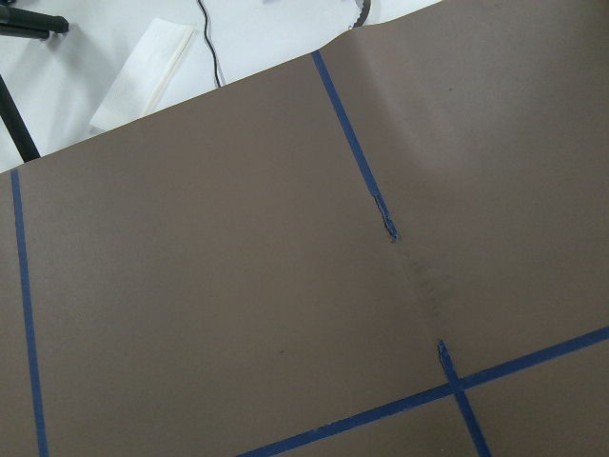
est. distance the surface at (x=130, y=385) to the surface at (x=520, y=212): 42.7 cm.
the surface at (x=147, y=304) z distance from camera: 47.4 cm.
distance between the surface at (x=186, y=150) and the surface at (x=147, y=304): 18.2 cm.
camera-nearest of the surface at (x=57, y=336) and the surface at (x=32, y=36): The surface at (x=57, y=336).
viewer distance to the surface at (x=186, y=150): 52.3 cm.
